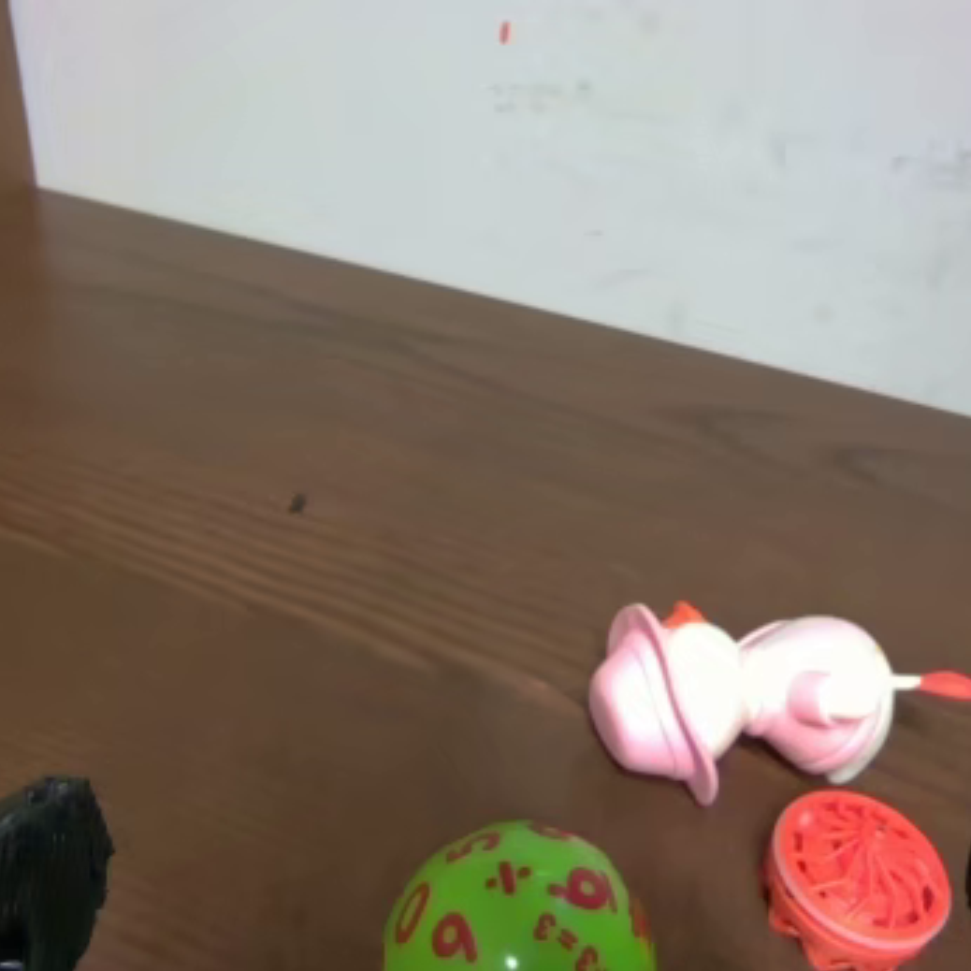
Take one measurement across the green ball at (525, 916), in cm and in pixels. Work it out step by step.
Physical size ~ 5.8 cm
Opposite edges: (391, 916), (644, 916)
Size in pixels = 644 - 391 = 253 px
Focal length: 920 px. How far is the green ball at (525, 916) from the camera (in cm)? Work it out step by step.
Depth = focal length * physical size / size in pixels = 920 * 5.8 / 253 = 21.1 cm
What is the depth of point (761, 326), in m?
0.592
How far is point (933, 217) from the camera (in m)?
0.530
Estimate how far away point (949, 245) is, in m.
0.535
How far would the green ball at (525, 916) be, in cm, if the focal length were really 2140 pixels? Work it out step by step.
Depth = focal length * physical size / size in pixels = 2140 * 5.8 / 253 = 49.1 cm
